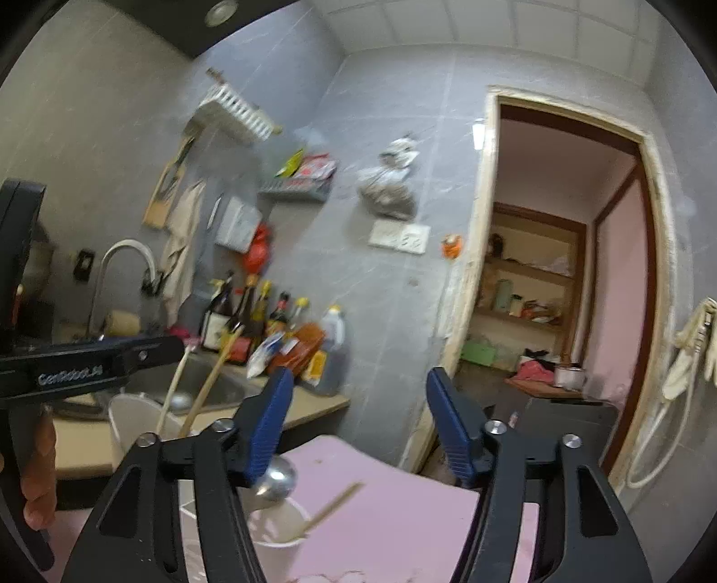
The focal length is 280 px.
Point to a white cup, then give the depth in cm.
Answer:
[277, 526], 12.5 cm

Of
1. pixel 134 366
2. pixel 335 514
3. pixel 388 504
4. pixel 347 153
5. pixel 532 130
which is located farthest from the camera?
pixel 532 130

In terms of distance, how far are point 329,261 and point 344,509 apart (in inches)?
28.74

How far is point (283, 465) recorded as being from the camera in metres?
0.162

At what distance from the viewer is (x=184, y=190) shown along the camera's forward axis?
2.246 ft

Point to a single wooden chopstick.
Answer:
(331,505)

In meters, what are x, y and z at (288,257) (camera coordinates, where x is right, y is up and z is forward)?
(-0.250, 0.121, 0.970)

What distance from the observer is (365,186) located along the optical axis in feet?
2.583

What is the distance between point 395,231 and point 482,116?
571mm

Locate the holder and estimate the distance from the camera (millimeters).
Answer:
[132,426], 165 millimeters

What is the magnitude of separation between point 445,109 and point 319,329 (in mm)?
909

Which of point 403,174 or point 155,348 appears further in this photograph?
point 403,174

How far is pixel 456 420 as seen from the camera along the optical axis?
74 mm

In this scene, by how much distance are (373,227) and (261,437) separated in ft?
2.716

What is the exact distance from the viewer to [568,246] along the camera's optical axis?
173.7 cm

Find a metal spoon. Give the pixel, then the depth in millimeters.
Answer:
(274, 478), 149 millimeters

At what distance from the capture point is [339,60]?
110.3 cm

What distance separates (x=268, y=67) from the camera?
771mm

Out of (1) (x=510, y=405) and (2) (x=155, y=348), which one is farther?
(1) (x=510, y=405)

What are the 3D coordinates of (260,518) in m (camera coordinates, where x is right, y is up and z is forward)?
(-0.066, -0.152, 0.132)

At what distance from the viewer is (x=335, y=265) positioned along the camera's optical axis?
88.7cm
